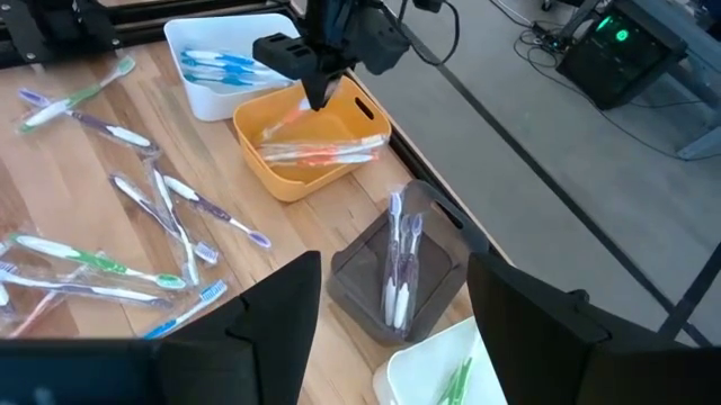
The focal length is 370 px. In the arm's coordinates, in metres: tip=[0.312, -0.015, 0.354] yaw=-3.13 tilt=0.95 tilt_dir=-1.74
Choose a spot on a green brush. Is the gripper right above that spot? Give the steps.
Green brush: at (456, 377)
Spot straight below the gripper: (288, 389)
Error right in the picture ≈ 0.184 m
Error up in the picture ≈ 0.012 m
Picture right, in the arm's axes = (cos(yaw), sin(yaw)) = (cos(-3.13), sin(-3.13)) = (-1.000, -0.012)
Picture up, in the arm's axes = (-sin(yaw), cos(yaw)) = (0.012, -1.000)
Move = error right × picture right + error up × picture up = 0.184 × (-1.000, -0.012) + 0.012 × (0.012, -1.000) = (-0.184, -0.014) m
Goal = tip + move = (0.312, -0.015) + (-0.184, -0.014) = (0.128, -0.029) m
Distance to move = √((-0.184)² + (-0.014)²) = 0.185 m
Lined up (within 0.02 m)? 0.185 ≥ 0.02, so no
